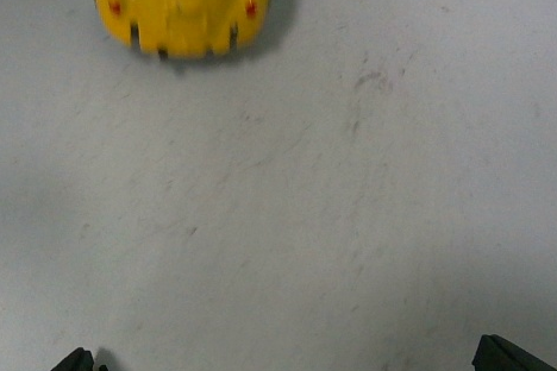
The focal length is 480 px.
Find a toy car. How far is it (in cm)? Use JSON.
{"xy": [181, 7], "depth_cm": 11.0}
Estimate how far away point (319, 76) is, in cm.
12.9
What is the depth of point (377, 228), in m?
0.121
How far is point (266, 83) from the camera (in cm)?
12.7
